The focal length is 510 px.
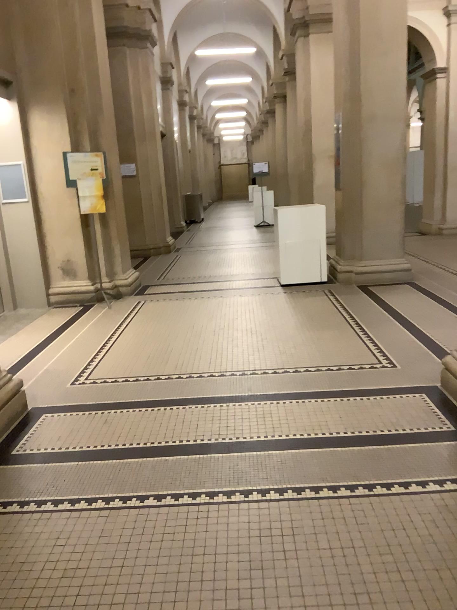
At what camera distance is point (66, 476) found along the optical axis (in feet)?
8.26

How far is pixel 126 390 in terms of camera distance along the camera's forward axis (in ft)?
11.7

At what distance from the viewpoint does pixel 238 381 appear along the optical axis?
11.9 feet

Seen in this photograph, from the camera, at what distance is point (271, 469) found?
8.09 feet

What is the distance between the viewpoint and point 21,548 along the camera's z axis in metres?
2.07

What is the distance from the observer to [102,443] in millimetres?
2826

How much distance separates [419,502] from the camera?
216 cm

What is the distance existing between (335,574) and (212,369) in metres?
2.17

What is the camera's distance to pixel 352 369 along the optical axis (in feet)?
12.1

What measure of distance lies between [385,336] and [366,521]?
247 cm

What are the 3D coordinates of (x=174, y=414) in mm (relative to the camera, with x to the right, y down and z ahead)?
(-344, 687, 3150)

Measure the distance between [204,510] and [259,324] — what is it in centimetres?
281

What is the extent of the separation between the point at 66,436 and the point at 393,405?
1940 millimetres

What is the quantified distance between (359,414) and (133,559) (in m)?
1.58

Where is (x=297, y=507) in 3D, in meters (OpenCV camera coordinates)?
(0.29, 0.88, 2.19)

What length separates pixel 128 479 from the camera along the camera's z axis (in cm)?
247

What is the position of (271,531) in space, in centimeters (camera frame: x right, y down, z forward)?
(17, 92, 206)
